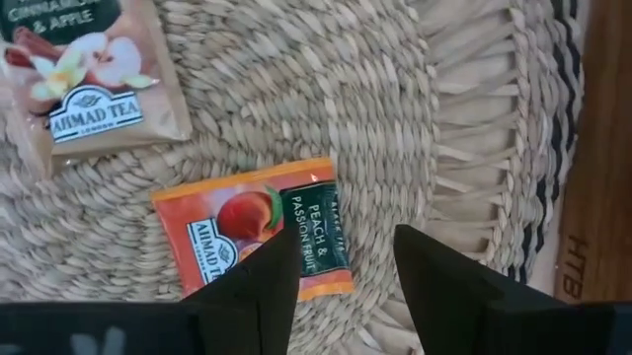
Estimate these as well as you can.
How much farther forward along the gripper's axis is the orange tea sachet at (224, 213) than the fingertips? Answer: 22 mm.
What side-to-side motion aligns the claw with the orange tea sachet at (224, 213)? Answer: 48 mm left.
